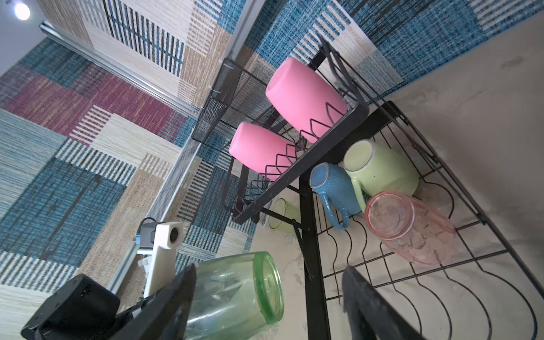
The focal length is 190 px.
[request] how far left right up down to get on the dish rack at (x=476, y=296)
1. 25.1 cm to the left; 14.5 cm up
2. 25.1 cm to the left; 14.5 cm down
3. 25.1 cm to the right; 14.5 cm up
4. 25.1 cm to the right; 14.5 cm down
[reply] 4
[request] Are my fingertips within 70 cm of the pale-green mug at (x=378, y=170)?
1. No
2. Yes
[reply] 2
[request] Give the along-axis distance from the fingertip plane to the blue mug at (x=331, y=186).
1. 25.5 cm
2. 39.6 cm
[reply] 1
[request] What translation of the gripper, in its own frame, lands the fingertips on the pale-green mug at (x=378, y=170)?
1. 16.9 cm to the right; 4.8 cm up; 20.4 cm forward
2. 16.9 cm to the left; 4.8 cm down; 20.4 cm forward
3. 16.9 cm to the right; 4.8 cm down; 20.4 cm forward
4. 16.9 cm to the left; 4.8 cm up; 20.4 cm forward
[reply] 3
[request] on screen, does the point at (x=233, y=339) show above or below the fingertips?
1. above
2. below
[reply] 2
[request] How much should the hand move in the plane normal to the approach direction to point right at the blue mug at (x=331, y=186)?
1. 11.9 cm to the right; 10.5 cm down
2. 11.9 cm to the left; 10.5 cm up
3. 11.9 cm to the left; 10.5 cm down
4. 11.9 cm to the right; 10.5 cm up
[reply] 1
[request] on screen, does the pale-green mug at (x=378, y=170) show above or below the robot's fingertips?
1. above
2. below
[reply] 1
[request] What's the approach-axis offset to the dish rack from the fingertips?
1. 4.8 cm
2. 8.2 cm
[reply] 2
